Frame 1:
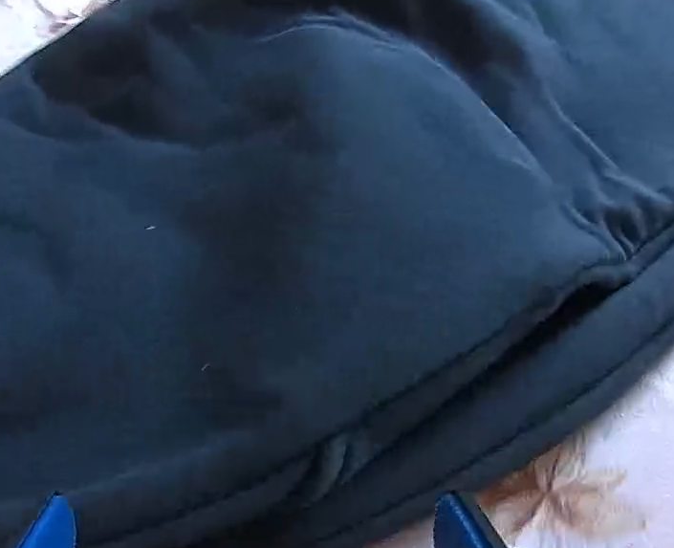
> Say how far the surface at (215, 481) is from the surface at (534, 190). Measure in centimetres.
11.7 centimetres
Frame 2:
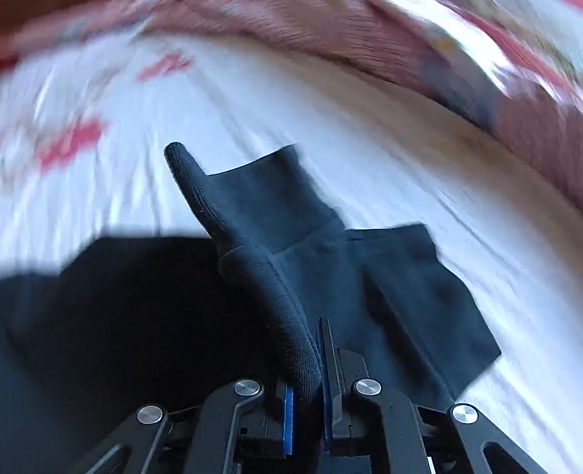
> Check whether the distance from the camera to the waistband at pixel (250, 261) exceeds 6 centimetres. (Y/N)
Y
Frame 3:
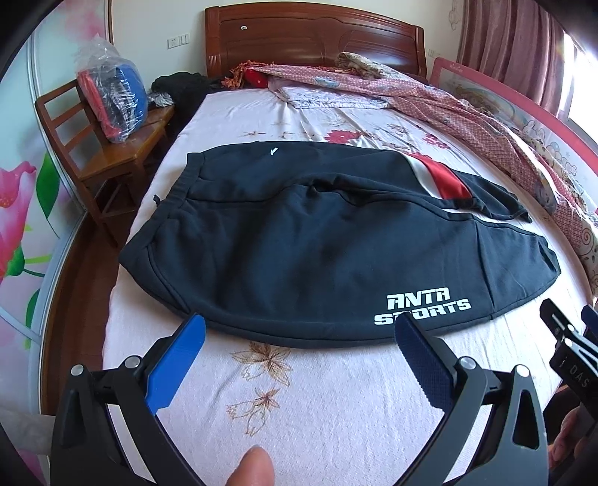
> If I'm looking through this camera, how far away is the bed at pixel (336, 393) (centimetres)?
17.4 centimetres
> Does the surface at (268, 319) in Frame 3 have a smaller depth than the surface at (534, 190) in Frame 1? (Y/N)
N
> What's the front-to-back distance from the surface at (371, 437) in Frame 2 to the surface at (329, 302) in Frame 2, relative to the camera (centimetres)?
8.9 centimetres
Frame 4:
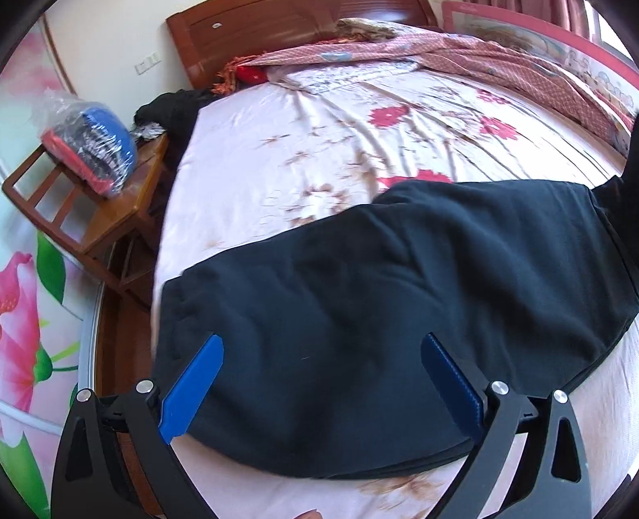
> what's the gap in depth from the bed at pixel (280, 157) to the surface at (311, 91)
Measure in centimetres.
19.5 centimetres
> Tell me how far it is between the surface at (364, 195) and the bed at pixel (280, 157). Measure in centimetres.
17.7 centimetres
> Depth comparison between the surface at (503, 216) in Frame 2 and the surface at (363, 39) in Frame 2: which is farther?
the surface at (363, 39) in Frame 2
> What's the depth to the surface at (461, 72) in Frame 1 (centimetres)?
19.3 centimetres
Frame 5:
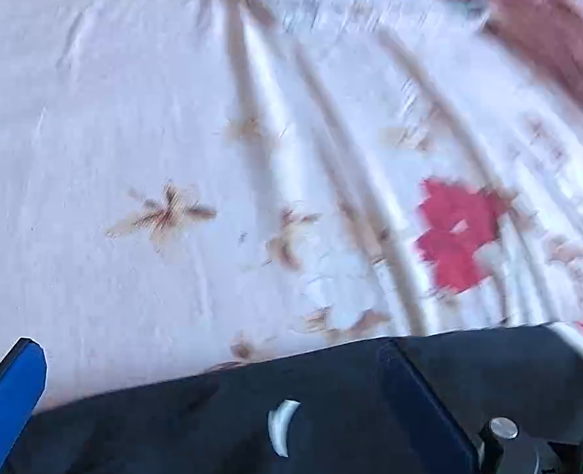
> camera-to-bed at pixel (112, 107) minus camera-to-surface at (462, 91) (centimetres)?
-11.6 centimetres
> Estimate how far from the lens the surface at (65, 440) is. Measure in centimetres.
16.2 centimetres
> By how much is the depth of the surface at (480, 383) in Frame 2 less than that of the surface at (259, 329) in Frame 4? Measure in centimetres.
4.7 centimetres
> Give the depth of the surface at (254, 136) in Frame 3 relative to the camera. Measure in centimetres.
49.9 centimetres
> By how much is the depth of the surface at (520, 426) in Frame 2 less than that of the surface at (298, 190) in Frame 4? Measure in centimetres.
19.7 centimetres
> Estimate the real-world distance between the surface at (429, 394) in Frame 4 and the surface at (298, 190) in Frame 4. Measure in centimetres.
26.5 centimetres
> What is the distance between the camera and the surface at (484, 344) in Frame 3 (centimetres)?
19.3 centimetres
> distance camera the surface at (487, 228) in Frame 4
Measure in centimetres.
17.9 centimetres
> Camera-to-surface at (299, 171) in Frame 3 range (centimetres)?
35.7 centimetres
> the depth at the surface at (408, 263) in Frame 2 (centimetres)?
17.2 centimetres
